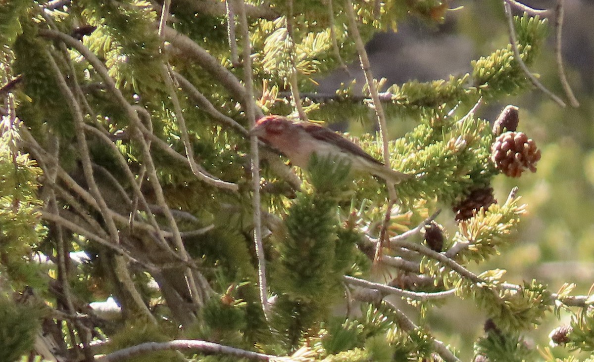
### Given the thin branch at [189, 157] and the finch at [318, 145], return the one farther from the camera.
finch

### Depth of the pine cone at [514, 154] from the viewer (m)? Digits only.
0.880

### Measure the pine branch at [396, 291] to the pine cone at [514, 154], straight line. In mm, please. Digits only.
188

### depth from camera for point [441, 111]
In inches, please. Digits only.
34.7

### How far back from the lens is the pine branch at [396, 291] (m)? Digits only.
0.790

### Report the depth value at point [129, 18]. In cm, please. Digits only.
68.1

